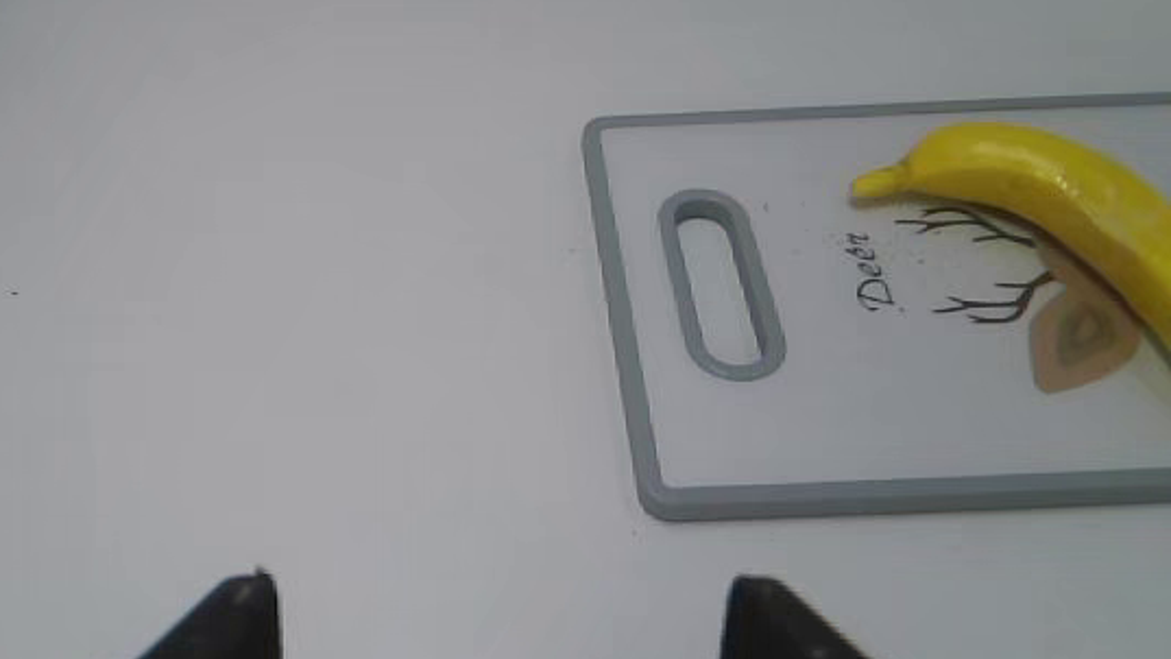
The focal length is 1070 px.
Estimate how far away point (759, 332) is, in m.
0.44
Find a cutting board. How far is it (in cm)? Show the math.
Location: (829, 356)
Edge pixels: (609, 319), (1114, 300)
Apparent span = √((1114 − 609)² + (319 − 300)²) = 505 px
Real span ≈ 20.6 cm
Distance from the camera = focal length × real span / apparent span = 1070 × 20.6 / 505 = 43.6 cm
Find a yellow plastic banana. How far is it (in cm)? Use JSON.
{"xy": [1076, 193], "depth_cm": 44.1}
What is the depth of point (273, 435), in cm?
41.4
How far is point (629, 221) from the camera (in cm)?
47.8
